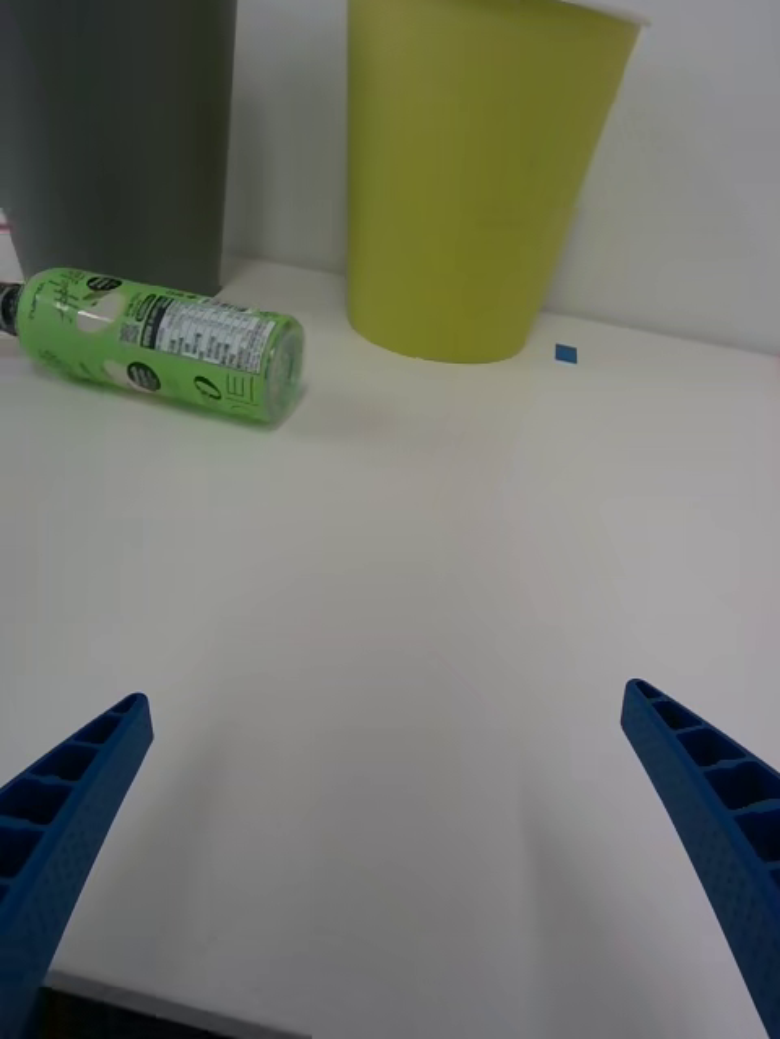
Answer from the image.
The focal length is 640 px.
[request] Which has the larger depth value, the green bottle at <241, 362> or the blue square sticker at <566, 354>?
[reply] blue square sticker
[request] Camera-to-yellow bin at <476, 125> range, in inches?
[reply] 15.4
